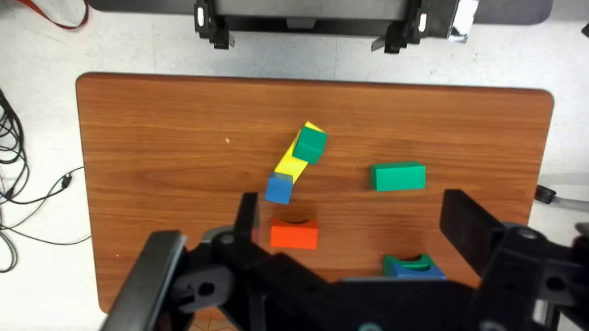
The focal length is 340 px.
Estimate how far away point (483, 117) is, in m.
0.42
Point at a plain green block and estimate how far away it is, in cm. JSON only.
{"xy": [397, 176], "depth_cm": 40.9}
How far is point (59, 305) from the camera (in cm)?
142.2
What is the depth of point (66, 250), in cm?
135.3
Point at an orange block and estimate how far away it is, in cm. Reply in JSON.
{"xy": [291, 236], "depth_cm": 42.4}
